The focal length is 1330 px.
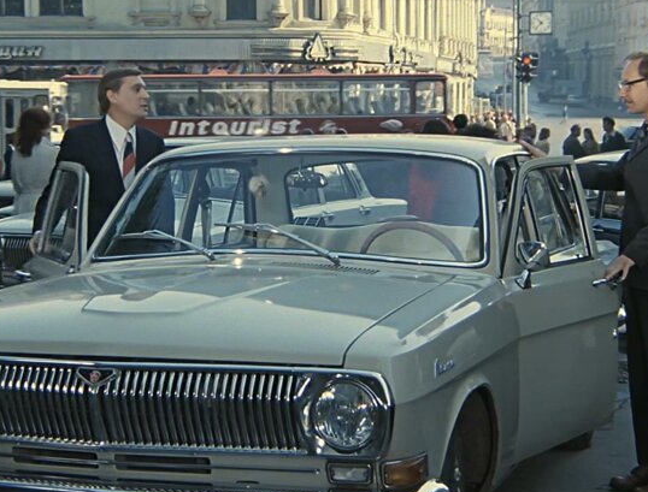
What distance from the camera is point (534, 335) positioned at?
17.9 ft

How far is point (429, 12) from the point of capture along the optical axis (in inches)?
2644

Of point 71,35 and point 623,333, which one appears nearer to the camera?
point 623,333

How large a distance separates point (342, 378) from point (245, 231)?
1744mm

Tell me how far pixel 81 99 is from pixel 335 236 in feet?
105

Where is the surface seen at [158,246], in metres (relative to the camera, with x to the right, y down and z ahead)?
(-0.71, 0.00, 5.69)

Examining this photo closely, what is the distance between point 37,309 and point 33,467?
0.62m

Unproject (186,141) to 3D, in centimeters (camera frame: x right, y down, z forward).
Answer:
(-98, -74, 940)

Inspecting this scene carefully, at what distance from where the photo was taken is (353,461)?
397cm

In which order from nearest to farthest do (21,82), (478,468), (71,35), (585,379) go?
(478,468)
(585,379)
(21,82)
(71,35)

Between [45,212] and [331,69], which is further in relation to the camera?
[331,69]

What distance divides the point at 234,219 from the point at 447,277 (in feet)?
3.40

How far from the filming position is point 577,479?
22.2 ft

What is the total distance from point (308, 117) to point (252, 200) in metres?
31.2

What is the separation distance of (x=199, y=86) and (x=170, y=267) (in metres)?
31.2

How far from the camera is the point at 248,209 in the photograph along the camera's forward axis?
576 centimetres

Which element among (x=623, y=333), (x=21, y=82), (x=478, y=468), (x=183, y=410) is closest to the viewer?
(x=183, y=410)

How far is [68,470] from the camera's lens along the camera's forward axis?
164 inches

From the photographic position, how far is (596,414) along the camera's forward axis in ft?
20.4

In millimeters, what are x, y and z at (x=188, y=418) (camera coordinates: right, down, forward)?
(-416, 528, 4071)

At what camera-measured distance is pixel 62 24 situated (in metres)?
44.2

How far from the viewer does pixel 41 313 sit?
4.53 meters
